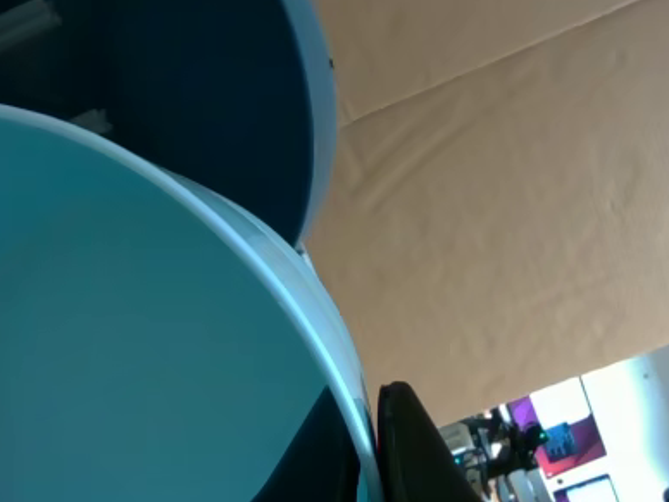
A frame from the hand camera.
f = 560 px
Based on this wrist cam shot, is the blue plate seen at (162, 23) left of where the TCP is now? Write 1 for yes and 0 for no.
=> 1
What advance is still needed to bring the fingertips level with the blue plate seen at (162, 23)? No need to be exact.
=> 16 centimeters
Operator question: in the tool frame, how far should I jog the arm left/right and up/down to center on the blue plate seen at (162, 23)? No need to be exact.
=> 8 centimeters to the left; 4 centimeters up
